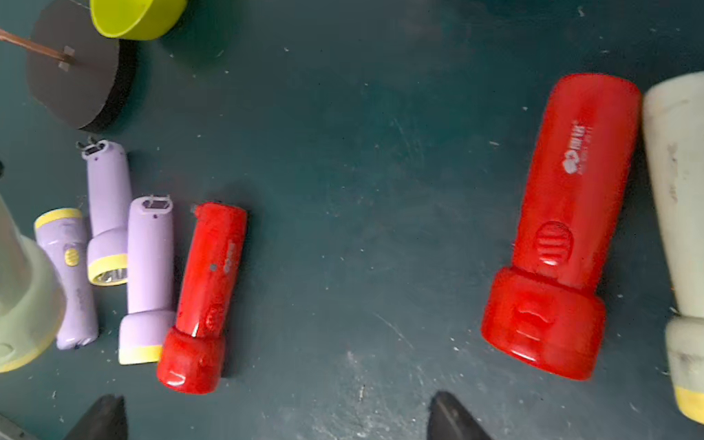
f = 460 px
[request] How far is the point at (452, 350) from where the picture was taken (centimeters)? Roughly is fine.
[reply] 27
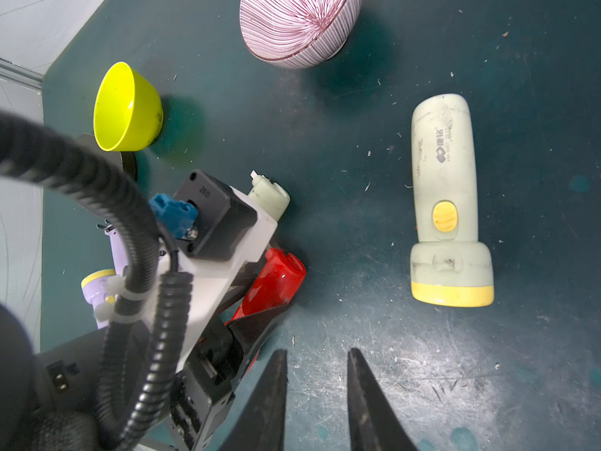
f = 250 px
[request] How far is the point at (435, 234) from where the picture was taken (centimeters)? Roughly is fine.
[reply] 15
